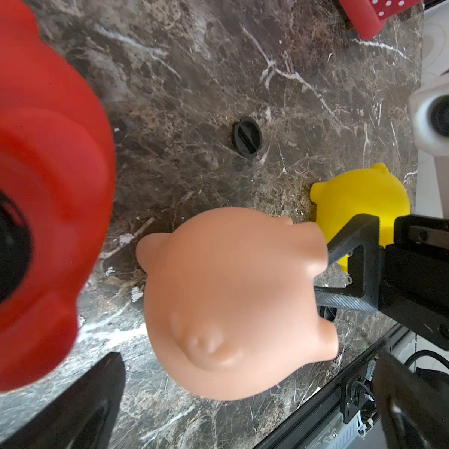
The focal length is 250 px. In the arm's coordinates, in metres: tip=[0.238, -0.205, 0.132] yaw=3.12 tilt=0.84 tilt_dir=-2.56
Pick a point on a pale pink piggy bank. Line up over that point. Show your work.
Pale pink piggy bank: at (235, 324)
Going straight down, the gripper lands at: (135, 293)
Offset right in the image ≈ 0.012 m
Offset up in the image ≈ 0.005 m, ignoring height (the point only appears below the landing spot because of the viewpoint)
Image right, in the arm's axes = (cos(yaw), sin(yaw)) = (cos(3.12), sin(3.12)) = (-1.000, 0.022)
Image up, in the arm's axes = (-sin(yaw), cos(yaw)) = (-0.022, -1.000)
Move = offset right × image right + offset up × image up = 0.012 × (-1.000, 0.022) + 0.005 × (-0.022, -1.000) = (-0.012, -0.005) m
Goal = tip + move = (0.238, -0.205) + (-0.012, -0.005) = (0.226, -0.210) m
Length of the move = √((-0.012)² + (-0.005)²) = 0.013 m
Lined up to begin with (within 0.02 m)? 0.013 < 0.02, so yes
